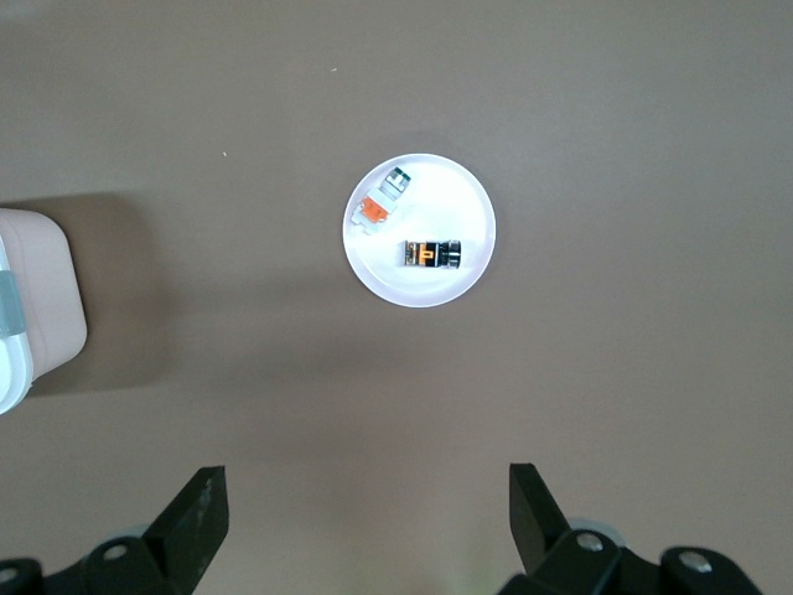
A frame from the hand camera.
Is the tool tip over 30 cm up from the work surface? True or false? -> True
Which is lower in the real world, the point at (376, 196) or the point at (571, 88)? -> point at (571, 88)
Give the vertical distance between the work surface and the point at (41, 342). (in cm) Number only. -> 10.7
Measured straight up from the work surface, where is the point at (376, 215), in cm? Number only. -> 3.0
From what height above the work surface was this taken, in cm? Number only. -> 60.2
